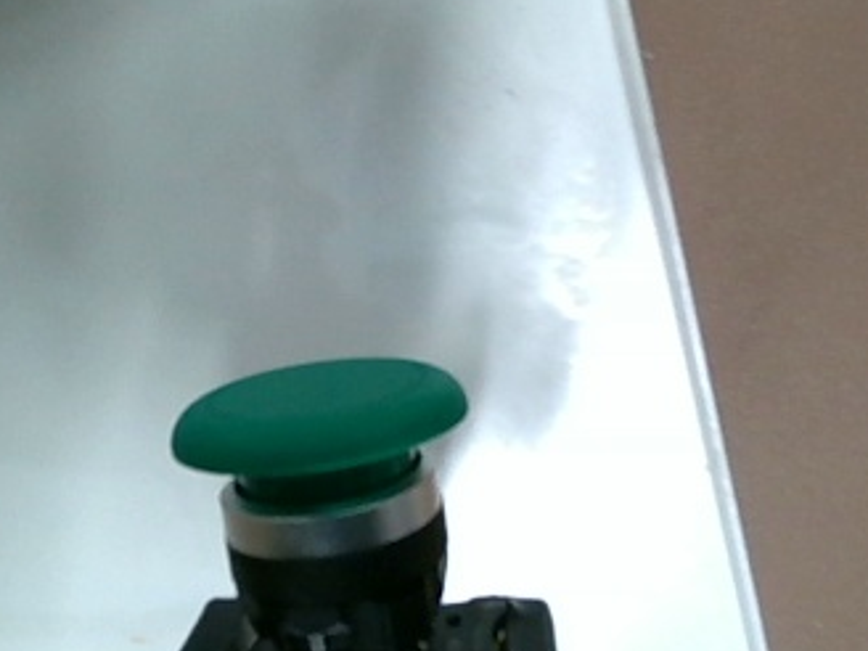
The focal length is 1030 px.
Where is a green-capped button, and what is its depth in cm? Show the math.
Position in the image: (316, 432)
Edges: (179, 457), (466, 409)
Apparent size = sqrt((466 - 179)^2 + (457 - 409)^2) = 291 px
Real size ≈ 3.8 cm
Distance = focal length * real size / apparent size = 1030 * 3.8 / 291 = 13.5 cm
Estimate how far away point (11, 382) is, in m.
0.22
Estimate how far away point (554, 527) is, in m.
0.23
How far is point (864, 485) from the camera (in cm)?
29.9
